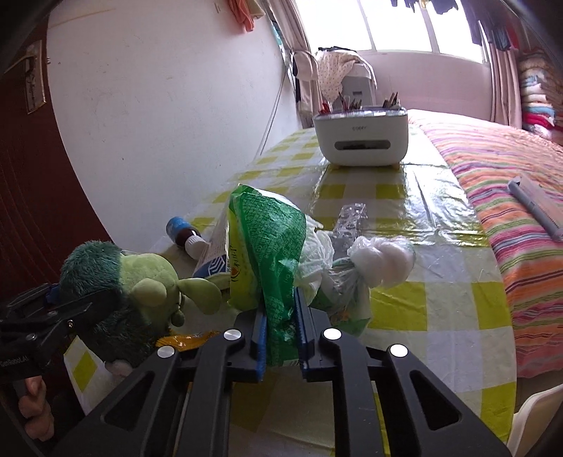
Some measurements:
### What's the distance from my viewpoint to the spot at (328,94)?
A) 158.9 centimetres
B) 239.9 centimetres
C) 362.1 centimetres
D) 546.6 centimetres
A

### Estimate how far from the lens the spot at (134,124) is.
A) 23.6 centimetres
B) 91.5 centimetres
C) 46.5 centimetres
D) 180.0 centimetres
C

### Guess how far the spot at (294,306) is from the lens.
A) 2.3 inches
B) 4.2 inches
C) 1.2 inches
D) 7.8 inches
B

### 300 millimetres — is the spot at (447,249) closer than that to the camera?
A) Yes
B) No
A

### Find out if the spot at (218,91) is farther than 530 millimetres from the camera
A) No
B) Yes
B

